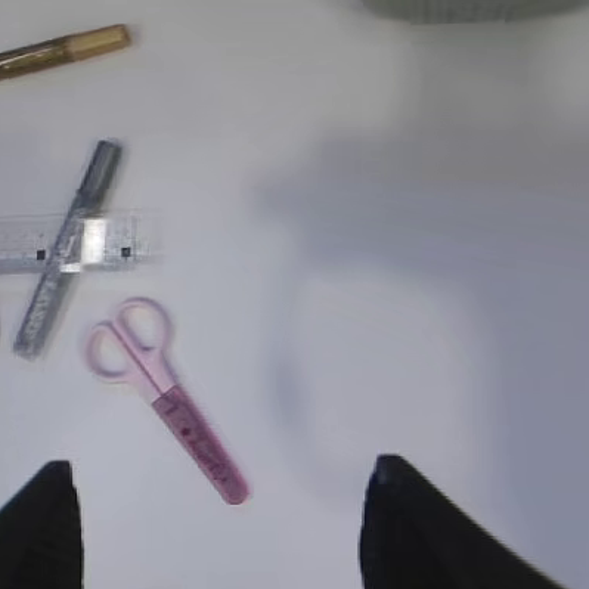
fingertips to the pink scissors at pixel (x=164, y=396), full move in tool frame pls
24 millimetres left / 121 millimetres down / 238 millimetres forward.
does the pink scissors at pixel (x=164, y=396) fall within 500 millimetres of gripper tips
Yes.
